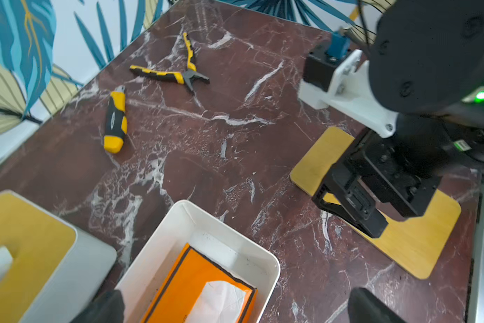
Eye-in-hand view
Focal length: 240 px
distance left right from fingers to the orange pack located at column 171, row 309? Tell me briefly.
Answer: From here, 6.0 cm left.
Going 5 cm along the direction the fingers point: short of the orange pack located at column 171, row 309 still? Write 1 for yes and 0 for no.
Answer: 1
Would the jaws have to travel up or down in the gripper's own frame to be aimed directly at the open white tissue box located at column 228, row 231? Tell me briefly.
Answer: You'd move down.
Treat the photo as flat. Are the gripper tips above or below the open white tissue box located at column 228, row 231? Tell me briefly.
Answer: The gripper tips appear below the open white tissue box located at column 228, row 231 in the photo.
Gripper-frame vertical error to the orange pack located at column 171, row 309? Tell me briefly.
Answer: Should be 13.0 cm down.
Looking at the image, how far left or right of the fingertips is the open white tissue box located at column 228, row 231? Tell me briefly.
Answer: Looks like 0.7 cm left.
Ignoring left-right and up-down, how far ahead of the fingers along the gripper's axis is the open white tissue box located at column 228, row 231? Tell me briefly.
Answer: Roughly 14.3 cm.
